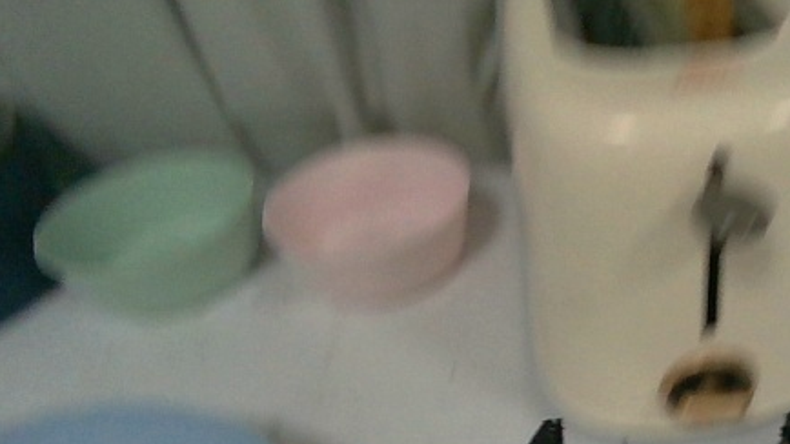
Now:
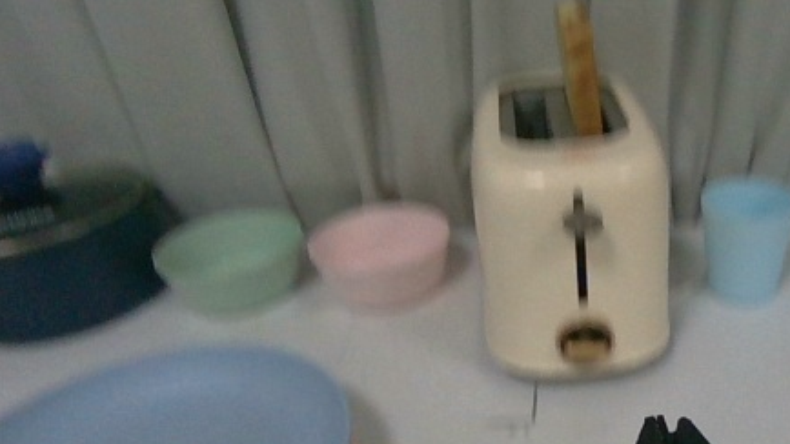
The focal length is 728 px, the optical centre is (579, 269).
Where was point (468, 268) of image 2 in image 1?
[499, 230]
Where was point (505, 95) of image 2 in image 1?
out of view
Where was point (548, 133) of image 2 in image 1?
[635, 36]
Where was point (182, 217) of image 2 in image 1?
[87, 165]
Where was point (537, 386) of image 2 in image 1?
out of view
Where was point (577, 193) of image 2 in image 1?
[718, 159]
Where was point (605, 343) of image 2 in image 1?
[741, 391]
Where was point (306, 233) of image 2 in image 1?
[263, 187]
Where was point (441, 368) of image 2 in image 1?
[471, 411]
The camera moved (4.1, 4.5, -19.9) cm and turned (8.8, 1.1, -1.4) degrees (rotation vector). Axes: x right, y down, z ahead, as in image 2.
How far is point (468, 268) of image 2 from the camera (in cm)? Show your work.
In image 1: (499, 230)
Lens distortion: small
Without the rotation = (499, 230) rotated by (-8.8, -1.1, 1.4) degrees = (484, 340)
Parallax in y = 340 - 268 = 72 px
Pixels from centre = 340 - 269 = 71 px
Depth = (focal length · move down - pixels from centre · move ahead) / parallax = (728 · 4.5 - 71 · (-19.9)) / 72 = (3276 - (-1412.9)) / 72 = 4688.9 / 72 = 65.1 cm
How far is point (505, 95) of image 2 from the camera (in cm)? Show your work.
In image 1: out of view, so can't triangulate
Estimated depth ≈ 56.7 cm
